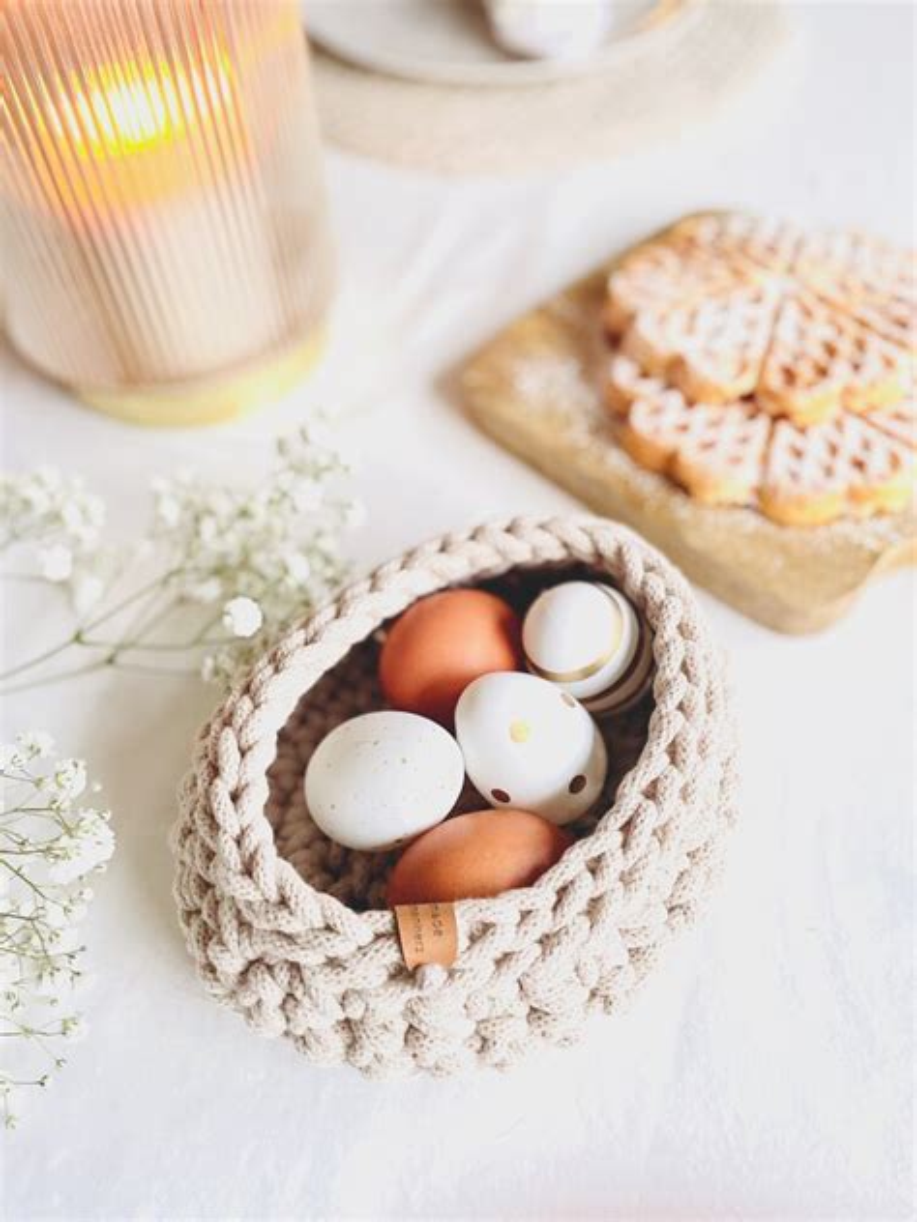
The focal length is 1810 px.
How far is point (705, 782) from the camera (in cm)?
56.3
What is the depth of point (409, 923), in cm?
53.0
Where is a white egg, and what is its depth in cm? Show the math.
Pixel: (531, 747)
Opposite edges: (465, 689), (592, 801)
Size in pixels = √((592 − 465)² + (801 − 689)²) = 169 px
Actual size ≈ 5.5 cm
Depth = focal length × actual size / size in pixels = 1810 × 5.5 / 169 = 58.9 cm
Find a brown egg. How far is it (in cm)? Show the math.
Pixel: (476, 857)
Opposite edges: (389, 880), (567, 832)
Size in pixels = √((567 − 389)² + (880 − 832)²) = 184 px
Actual size ≈ 5.7 cm
Depth = focal length × actual size / size in pixels = 1810 × 5.7 / 184 = 56.1 cm
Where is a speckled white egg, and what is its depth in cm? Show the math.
Pixel: (384, 780)
Opposite edges: (308, 807), (461, 753)
Size in pixels = √((461 − 308)² + (807 − 753)²) = 162 px
Actual size ≈ 5.1 cm
Depth = focal length × actual size / size in pixels = 1810 × 5.1 / 162 = 57.0 cm
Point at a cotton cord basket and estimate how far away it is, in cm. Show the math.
Pixel: (513, 942)
Opposite edges: (207, 985), (718, 664)
Size in pixels = √((718 − 207)² + (985 − 664)²) = 603 px
Actual size ≈ 18.5 cm
Depth = focal length × actual size / size in pixels = 1810 × 18.5 / 603 = 55.5 cm
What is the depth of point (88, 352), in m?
0.74
